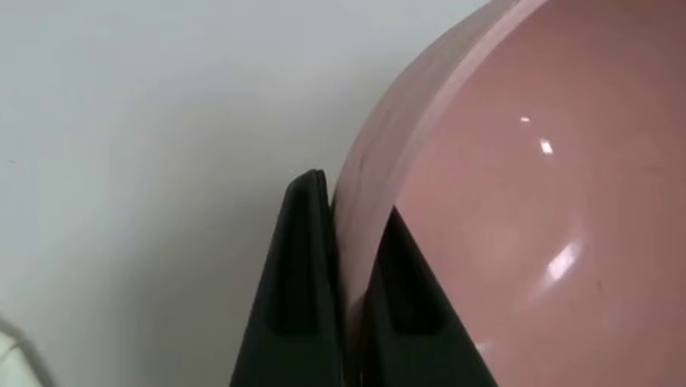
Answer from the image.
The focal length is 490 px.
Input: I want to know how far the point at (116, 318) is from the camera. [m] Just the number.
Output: 0.164
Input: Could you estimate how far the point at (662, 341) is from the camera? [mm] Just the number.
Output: 154
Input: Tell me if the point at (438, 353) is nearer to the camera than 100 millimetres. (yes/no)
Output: yes
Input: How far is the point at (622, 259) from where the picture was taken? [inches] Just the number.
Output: 6.3
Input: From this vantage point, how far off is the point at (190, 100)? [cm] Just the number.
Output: 21.1
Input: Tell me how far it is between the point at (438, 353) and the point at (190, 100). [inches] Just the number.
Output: 6.7
